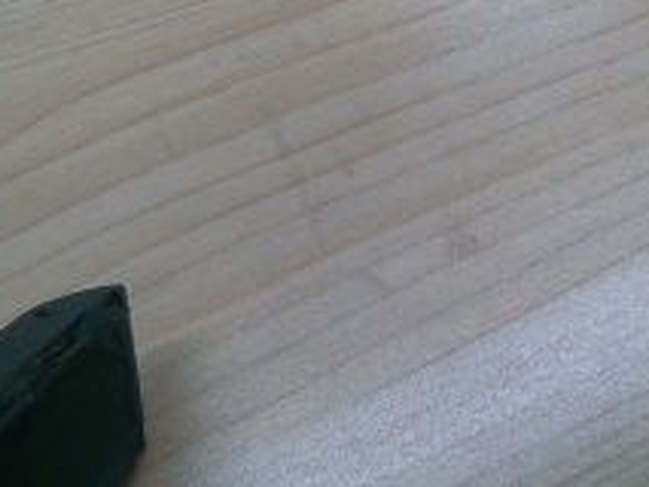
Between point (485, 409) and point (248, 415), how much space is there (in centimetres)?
3.5

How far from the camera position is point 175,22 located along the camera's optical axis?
140 mm

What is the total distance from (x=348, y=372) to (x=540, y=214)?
4.3 centimetres

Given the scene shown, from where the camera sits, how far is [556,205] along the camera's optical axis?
0.111 metres

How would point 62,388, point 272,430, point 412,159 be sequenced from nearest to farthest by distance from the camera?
point 62,388
point 272,430
point 412,159

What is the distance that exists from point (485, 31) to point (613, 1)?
28 millimetres

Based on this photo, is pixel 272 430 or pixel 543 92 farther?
pixel 543 92

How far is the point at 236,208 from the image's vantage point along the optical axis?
0.117 meters

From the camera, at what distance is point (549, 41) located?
0.422 feet

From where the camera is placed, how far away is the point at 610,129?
4.62 inches

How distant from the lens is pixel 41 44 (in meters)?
0.140

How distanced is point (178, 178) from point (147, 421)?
4.3 centimetres

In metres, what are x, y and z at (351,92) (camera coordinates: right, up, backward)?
(0.006, 0.029, -0.127)

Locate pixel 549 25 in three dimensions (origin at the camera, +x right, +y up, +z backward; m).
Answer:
(0.046, 0.044, -0.131)

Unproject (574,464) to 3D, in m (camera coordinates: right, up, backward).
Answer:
(0.036, -0.032, -0.090)

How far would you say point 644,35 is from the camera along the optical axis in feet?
0.418

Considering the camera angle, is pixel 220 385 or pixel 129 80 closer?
pixel 220 385

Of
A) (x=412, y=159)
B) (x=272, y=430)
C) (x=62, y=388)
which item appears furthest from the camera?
(x=412, y=159)

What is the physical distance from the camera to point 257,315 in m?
0.107

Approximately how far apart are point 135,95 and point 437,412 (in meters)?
0.083

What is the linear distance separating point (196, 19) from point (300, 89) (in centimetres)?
2.9

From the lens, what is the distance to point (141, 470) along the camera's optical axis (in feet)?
0.318
